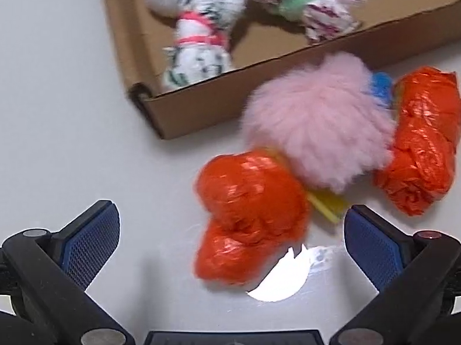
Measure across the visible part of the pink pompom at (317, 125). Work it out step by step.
True span ≈ 5.4 cm
Edge pixels: (290, 72), (347, 185)
Apparent span = √((347 - 290)² + (185 - 72)²) = 127 px
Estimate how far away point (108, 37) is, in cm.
25.5
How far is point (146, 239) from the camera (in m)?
0.197
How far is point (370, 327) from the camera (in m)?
0.063
